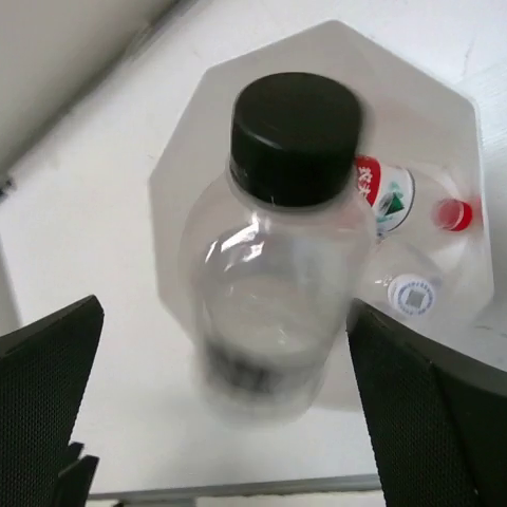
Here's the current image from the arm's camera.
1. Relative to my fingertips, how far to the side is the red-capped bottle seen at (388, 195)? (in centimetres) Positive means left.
-13.1
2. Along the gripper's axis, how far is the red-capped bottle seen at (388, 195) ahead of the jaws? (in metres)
0.183
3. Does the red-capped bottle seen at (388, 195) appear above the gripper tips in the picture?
yes
